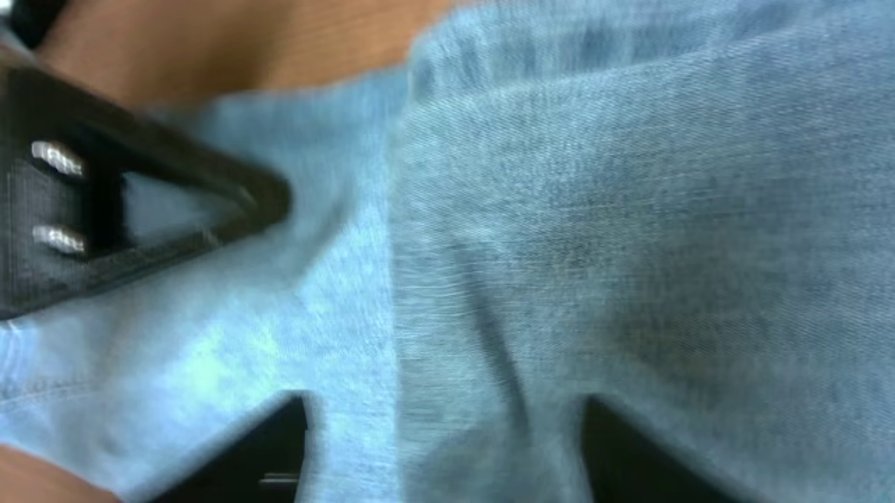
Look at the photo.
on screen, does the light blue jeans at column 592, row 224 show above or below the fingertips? Above
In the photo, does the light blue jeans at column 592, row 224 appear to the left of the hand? No
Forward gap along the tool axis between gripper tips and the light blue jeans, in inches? 2.8 in
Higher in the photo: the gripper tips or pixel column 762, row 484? The gripper tips
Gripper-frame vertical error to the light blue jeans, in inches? 0.6 in up
